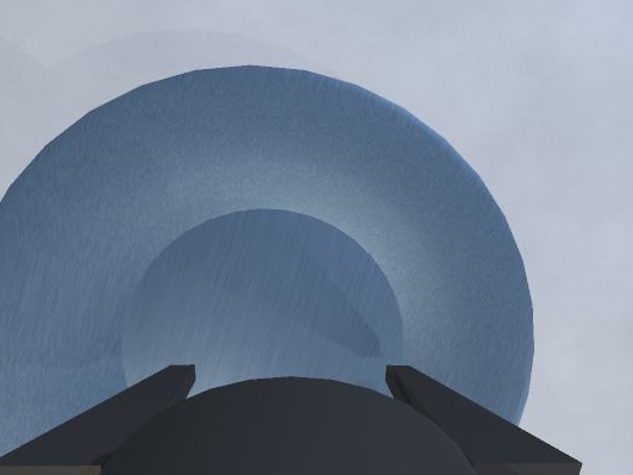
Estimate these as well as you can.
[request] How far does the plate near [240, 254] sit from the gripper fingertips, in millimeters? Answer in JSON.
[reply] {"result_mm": 48}
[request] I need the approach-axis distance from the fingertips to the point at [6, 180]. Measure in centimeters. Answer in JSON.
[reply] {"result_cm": 1.4}
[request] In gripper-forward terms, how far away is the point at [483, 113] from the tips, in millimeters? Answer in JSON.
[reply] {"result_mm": 27}
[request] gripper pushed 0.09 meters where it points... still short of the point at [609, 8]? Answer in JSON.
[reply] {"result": false}
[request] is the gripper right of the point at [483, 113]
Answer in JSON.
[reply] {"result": false}
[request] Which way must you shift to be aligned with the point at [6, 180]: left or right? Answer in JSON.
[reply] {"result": "left"}
